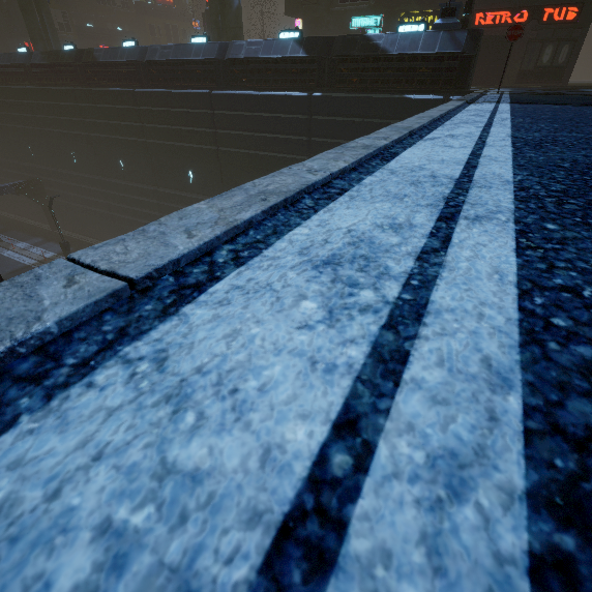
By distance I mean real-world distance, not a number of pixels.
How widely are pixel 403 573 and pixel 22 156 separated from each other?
40.8 m

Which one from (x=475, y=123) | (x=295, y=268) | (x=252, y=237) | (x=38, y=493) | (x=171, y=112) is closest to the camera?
(x=38, y=493)

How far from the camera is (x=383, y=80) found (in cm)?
1439

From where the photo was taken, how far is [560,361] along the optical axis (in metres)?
0.61

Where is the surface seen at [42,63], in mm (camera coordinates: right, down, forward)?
(-17994, -16527, 23427)

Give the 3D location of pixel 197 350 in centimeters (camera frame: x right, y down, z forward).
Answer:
(-19, 11, 65)

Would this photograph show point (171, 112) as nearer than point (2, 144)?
Yes

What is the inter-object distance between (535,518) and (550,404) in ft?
0.68

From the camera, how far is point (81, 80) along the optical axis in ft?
73.2

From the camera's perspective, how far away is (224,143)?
62.1ft

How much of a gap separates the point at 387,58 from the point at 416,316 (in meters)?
16.9

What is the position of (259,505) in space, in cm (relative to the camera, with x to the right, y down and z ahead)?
(-4, 26, 40)

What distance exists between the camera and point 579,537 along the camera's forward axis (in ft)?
1.25

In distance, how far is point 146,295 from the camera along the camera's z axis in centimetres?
83

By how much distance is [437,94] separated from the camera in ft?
44.5

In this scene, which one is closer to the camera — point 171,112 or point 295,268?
point 295,268

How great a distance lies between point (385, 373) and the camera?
588 mm

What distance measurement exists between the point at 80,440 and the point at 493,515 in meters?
0.57

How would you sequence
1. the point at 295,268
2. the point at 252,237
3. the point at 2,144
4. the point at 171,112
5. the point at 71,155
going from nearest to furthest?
the point at 295,268 → the point at 252,237 → the point at 171,112 → the point at 71,155 → the point at 2,144

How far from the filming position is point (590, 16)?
17.7 m

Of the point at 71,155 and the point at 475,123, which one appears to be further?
the point at 71,155

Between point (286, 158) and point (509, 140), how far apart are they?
1613 cm

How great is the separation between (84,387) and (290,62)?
18854 millimetres
